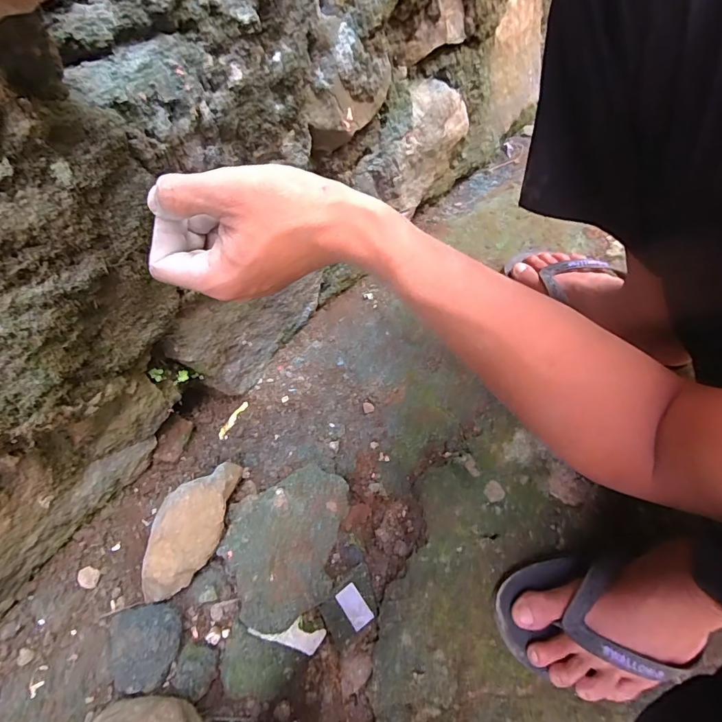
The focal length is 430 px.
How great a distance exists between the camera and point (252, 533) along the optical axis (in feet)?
1.452

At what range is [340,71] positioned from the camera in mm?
450

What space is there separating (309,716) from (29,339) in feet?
1.414

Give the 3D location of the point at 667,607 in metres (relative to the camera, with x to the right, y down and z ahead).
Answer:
(0.266, 0.213, 0.375)

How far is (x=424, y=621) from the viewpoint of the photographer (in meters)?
0.434

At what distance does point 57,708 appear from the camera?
0.409 metres

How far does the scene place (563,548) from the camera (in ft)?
1.519

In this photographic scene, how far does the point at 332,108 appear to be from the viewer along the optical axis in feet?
1.520

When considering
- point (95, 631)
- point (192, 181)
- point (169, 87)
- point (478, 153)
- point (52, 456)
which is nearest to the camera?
point (192, 181)

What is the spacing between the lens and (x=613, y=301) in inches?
20.97

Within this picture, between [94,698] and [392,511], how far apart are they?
13.42 inches

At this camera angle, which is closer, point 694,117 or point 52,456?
point 694,117

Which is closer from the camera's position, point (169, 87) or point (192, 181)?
point (192, 181)

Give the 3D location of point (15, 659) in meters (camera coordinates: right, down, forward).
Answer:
(-0.337, 0.291, 0.421)

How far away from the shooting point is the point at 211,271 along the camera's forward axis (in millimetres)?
240

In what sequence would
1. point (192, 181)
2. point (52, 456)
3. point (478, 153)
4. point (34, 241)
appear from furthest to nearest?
point (478, 153), point (52, 456), point (34, 241), point (192, 181)

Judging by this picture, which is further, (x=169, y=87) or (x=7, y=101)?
(x=169, y=87)

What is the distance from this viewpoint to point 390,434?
21.48 inches

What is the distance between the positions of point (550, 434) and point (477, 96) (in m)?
0.635

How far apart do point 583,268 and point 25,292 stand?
2.044ft

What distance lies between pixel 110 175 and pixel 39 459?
10.05 inches

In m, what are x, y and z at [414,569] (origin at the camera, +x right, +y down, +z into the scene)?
(0.057, 0.222, 0.459)

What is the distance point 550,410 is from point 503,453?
0.304 m
